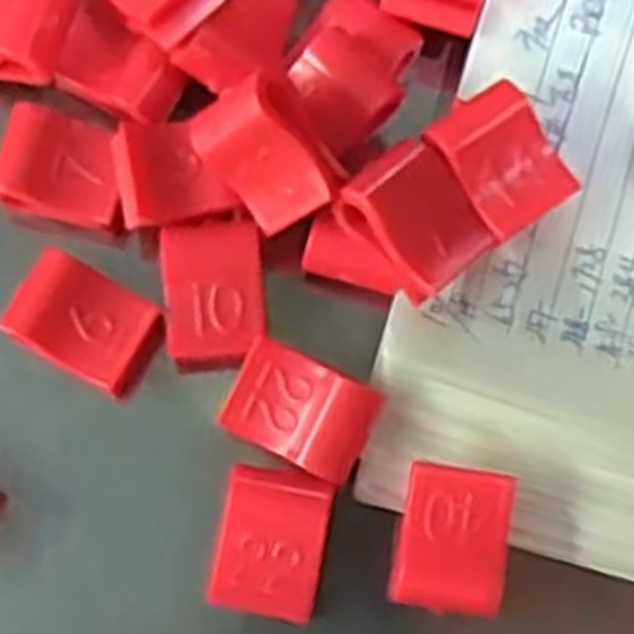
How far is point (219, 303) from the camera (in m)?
0.23
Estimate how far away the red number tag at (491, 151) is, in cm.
22.7
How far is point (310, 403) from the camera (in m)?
0.22
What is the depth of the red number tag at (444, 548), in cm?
21.8
